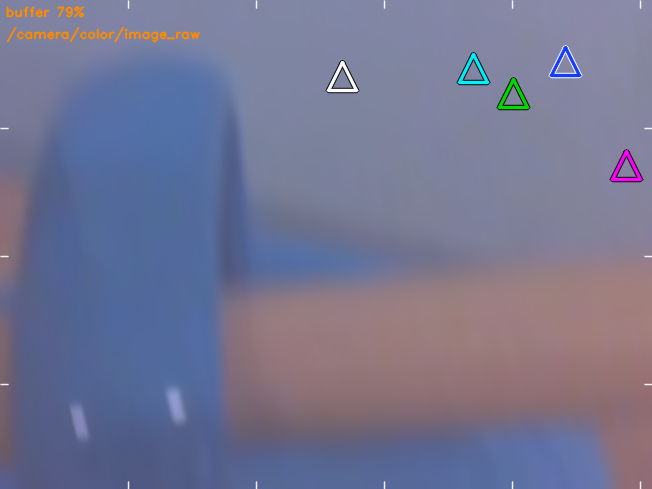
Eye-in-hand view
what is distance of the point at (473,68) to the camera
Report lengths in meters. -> 0.726 m.
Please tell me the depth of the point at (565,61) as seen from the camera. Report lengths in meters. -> 0.706 m.
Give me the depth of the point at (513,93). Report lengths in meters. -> 0.729 m.
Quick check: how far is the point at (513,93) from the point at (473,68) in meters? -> 0.022 m.
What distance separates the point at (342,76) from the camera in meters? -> 0.756 m.
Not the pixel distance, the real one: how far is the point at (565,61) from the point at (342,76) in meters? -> 0.115 m.
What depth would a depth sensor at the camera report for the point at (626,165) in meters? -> 0.738 m.
